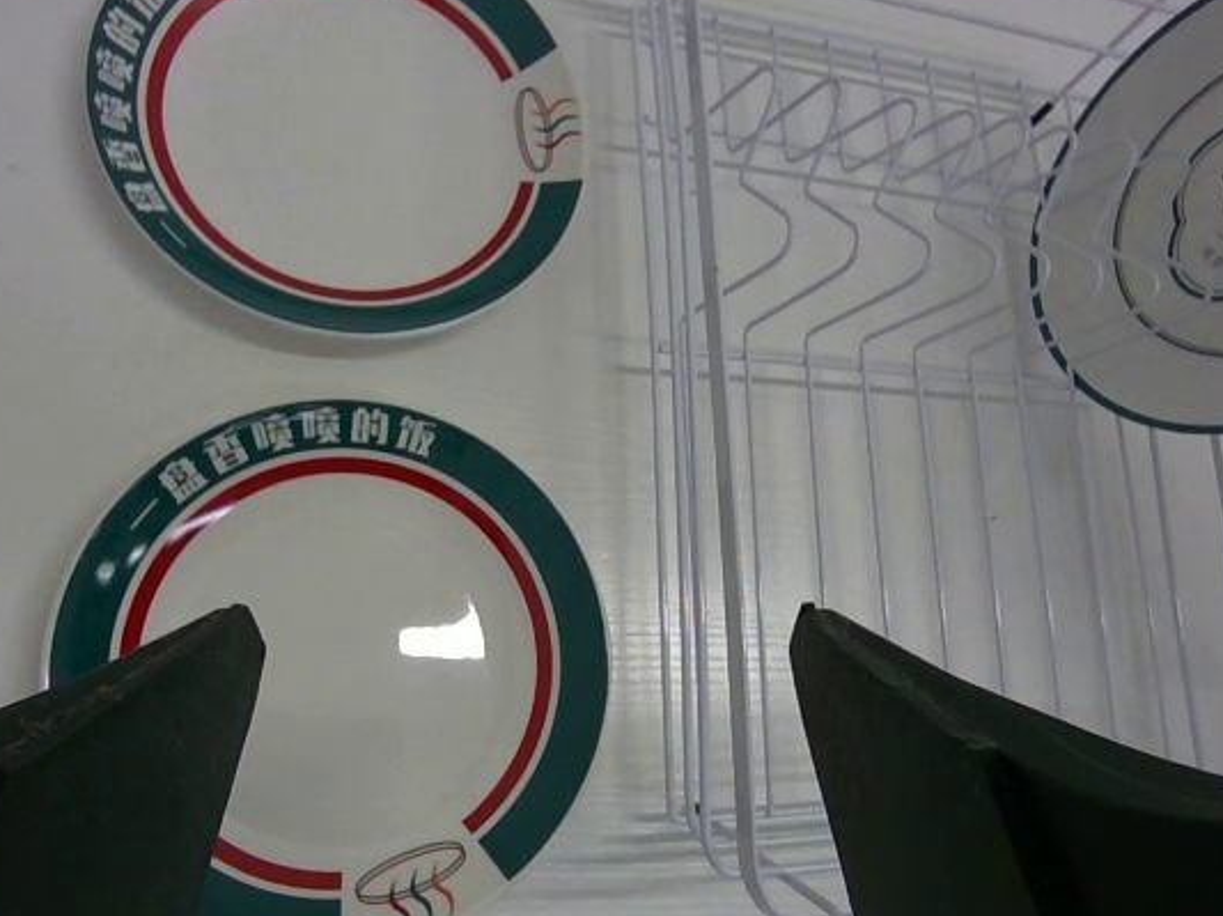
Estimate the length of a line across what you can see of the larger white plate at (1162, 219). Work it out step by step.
Physical size ≈ 18.0 cm
Edge pixels: (1159, 33), (1159, 425)
Apparent size = 425 − 33 = 392 px
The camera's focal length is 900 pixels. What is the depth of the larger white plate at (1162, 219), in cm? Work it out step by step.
Distance = focal length × physical size ÷ apparent size = 900 × 18.0 ÷ 392 = 41.3 cm
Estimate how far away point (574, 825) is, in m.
0.356
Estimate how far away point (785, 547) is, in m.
0.408
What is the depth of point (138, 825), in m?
0.108
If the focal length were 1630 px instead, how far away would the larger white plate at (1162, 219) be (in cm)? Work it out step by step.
Distance = focal length × physical size ÷ apparent size = 1630 × 18.0 ÷ 392 = 74.8 cm
